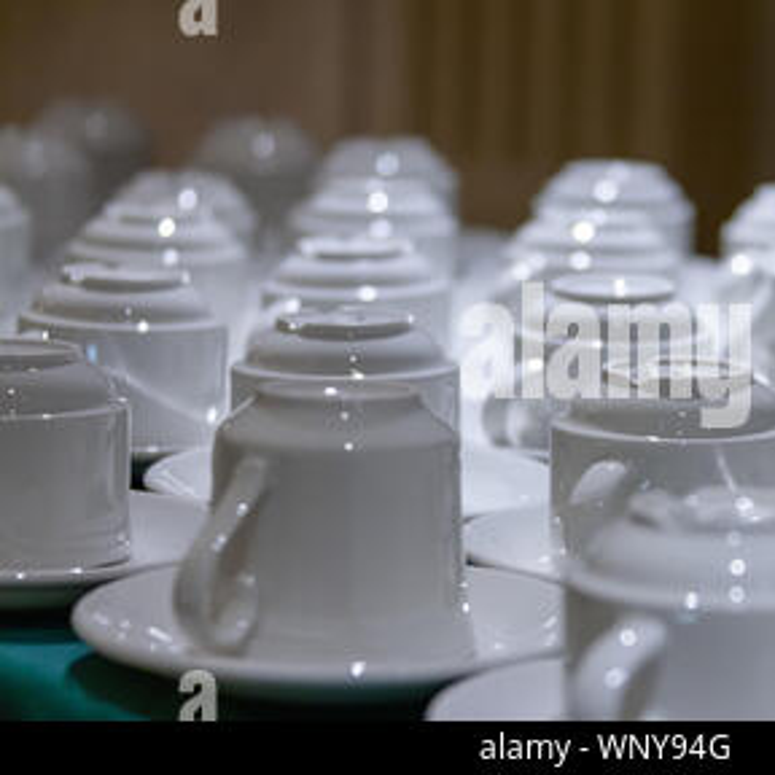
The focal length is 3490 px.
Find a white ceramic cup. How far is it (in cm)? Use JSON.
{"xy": [722, 614], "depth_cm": 83.9}
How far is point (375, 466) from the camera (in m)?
0.971
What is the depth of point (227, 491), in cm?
96.8
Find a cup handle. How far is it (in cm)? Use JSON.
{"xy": [208, 563], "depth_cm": 95.0}
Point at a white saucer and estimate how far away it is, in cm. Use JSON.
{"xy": [544, 698], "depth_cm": 90.5}
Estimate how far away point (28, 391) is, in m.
1.065
